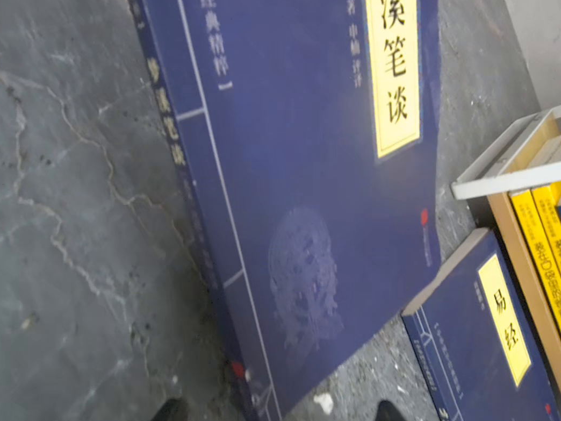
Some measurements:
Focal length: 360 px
Operator: Before grasping, the arm should get the yellow book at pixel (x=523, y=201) into the image centre. Should the camera yaw left or right?
Robot: right
Operator: From the camera's view, which side of the gripper, right or left, is opposite the side the yellow book is on?
Robot: left
